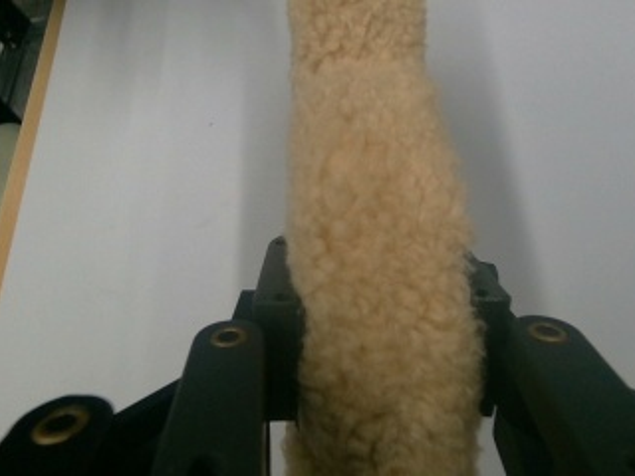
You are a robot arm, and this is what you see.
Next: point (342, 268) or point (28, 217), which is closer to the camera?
point (342, 268)
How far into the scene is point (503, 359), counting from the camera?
7.4 centimeters
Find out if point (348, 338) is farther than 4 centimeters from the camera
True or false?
true
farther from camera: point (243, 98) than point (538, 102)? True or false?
true
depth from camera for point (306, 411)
7.7 centimeters
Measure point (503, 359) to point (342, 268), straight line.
3.2 centimeters
